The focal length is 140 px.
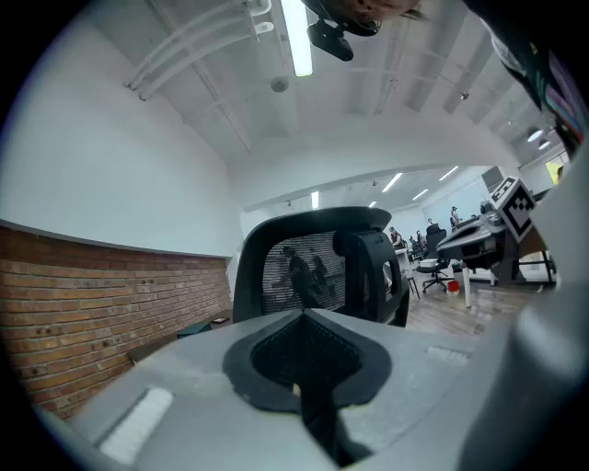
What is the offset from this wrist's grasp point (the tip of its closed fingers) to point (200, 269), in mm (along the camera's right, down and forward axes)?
(-1049, 297, 1160)

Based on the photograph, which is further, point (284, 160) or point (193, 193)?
point (284, 160)

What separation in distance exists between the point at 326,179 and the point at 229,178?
1.539m

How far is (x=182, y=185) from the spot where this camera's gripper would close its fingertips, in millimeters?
1665

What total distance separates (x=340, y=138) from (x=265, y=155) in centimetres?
119.3

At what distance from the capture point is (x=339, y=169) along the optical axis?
1.744m

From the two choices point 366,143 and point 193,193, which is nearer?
point 193,193

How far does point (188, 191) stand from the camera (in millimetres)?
1187

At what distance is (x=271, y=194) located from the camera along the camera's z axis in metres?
1.896

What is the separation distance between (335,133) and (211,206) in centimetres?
204.7

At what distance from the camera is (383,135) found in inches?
64.98

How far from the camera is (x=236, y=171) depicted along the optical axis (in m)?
2.033

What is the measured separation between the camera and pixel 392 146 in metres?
1.617

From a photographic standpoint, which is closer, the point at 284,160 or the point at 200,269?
the point at 200,269

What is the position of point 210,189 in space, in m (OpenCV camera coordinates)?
(-1.143, -0.614, 1.571)

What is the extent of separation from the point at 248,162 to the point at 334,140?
1382 mm

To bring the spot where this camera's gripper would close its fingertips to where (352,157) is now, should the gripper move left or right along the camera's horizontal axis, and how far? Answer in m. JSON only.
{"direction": "right", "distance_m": 0.745}

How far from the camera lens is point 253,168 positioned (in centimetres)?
199.6

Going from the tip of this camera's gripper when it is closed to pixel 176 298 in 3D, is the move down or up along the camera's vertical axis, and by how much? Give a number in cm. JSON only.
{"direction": "down", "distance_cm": 46.6}

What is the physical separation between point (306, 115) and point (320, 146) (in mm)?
520

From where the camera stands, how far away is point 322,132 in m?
1.828

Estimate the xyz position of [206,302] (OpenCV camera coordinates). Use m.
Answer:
(-0.957, 0.682, 1.213)

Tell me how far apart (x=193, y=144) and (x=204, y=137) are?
29.6 centimetres

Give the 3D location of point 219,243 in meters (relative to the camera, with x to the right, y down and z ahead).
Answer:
(-0.956, 0.076, 1.545)

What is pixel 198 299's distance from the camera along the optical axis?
1120mm
